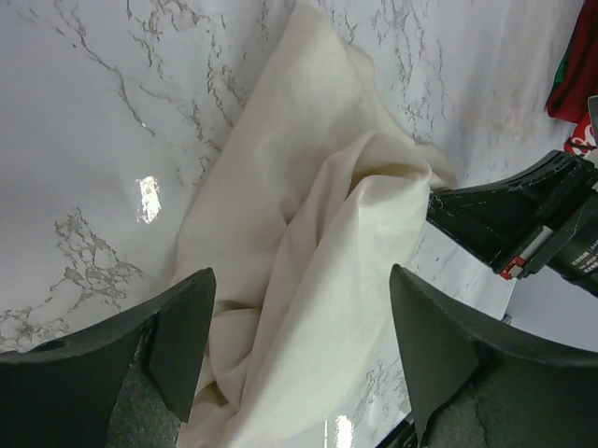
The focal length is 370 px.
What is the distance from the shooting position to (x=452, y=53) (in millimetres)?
287

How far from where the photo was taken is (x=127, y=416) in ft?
0.248

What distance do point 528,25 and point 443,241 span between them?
228 mm

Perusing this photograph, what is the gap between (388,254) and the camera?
0.216m

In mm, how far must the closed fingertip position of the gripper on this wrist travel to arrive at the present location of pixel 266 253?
69

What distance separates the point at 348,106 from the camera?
22.9 cm

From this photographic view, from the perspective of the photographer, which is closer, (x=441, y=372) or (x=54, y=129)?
(x=441, y=372)

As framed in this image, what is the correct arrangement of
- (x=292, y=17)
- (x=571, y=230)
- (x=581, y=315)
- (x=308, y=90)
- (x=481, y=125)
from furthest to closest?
(x=581, y=315), (x=481, y=125), (x=571, y=230), (x=308, y=90), (x=292, y=17)

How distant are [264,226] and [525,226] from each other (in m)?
0.198

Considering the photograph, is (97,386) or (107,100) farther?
(107,100)

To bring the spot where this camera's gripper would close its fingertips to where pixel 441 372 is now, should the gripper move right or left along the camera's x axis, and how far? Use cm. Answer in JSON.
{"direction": "right", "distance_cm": 3.6}

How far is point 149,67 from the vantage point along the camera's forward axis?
0.495 ft

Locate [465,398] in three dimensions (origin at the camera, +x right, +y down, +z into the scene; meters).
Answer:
(0.035, 0.037, 0.078)

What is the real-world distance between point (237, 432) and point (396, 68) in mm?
240

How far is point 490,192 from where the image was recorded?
0.285 meters

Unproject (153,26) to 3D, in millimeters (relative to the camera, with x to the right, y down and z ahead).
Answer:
(-61, -80, 146)

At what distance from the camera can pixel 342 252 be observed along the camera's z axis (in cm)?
17.7

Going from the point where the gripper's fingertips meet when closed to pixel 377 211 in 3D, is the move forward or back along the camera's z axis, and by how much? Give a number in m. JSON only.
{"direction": "forward", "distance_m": 0.040}

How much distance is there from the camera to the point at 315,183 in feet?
0.685

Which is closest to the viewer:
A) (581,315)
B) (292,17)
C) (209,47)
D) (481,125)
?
(209,47)

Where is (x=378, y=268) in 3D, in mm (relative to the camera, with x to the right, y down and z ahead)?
(43, 25, 211)

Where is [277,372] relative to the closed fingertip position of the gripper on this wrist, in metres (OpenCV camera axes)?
(-0.011, 0.052, 0.025)

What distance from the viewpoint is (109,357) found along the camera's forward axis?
6.9 centimetres

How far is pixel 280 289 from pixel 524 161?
0.439m

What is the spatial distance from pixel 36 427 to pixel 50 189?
0.383ft

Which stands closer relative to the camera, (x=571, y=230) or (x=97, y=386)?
(x=97, y=386)

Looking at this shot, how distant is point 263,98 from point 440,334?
0.147m
